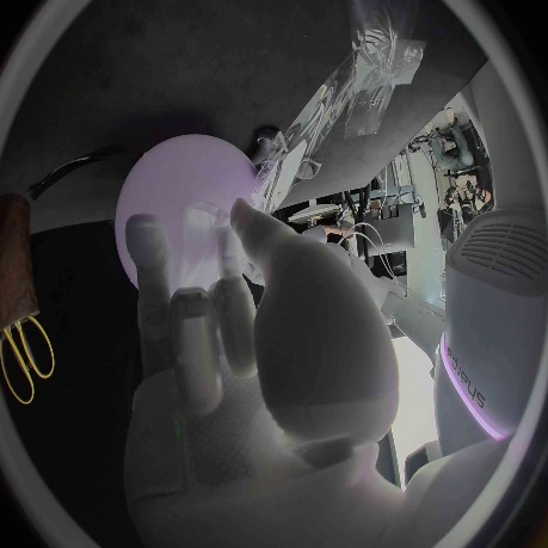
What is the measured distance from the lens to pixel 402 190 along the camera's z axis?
102.4 cm

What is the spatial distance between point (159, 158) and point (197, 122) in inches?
2.24

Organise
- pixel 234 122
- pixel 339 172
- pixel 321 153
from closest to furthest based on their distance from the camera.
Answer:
pixel 234 122, pixel 321 153, pixel 339 172

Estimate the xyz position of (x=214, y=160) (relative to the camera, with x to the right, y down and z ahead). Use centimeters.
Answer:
(-5.0, -7.7, 11.7)

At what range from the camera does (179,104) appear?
98 millimetres

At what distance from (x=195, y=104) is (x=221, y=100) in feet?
0.08

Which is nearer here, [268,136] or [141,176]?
[141,176]

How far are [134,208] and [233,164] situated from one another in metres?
0.10

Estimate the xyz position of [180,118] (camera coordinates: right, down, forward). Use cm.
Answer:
(-9.1, -12.4, 11.4)

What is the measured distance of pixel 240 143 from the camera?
0.627 ft

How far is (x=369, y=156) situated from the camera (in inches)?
11.91

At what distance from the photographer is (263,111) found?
144mm

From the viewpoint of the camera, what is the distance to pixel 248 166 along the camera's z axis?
0.13 m

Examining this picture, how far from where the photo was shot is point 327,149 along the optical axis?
26.1cm

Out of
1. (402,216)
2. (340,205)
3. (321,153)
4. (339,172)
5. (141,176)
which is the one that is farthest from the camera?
(340,205)

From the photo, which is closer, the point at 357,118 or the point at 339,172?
the point at 357,118

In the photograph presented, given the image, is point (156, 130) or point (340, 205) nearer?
point (156, 130)

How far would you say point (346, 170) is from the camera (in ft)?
1.24

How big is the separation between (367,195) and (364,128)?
1.881 ft

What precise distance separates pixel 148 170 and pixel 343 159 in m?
0.36

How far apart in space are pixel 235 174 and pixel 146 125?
4.12 inches

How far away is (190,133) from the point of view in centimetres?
13.7

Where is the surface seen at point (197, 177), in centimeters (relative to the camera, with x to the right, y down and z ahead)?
(-6.2, -6.4, 11.4)
